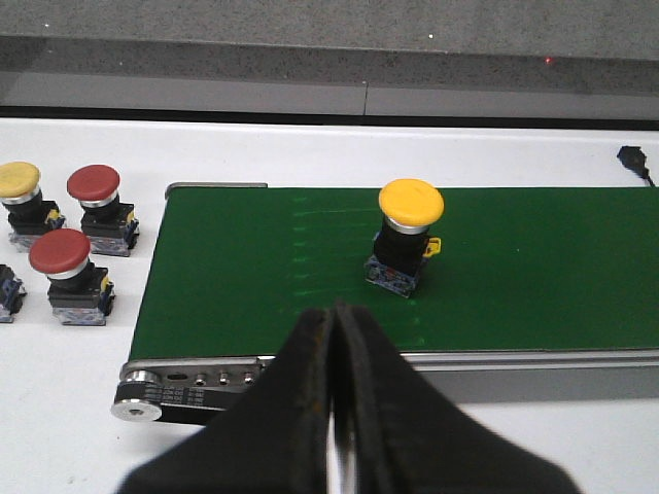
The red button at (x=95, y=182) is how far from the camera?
approx. 38.8 cm

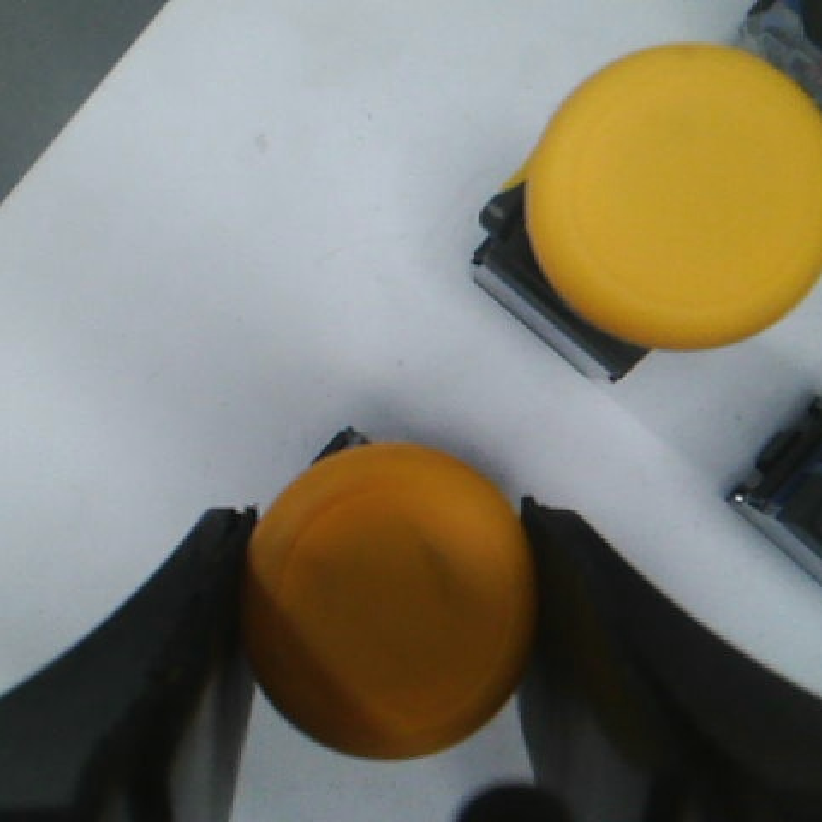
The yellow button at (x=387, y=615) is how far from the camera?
approx. 10.4 cm

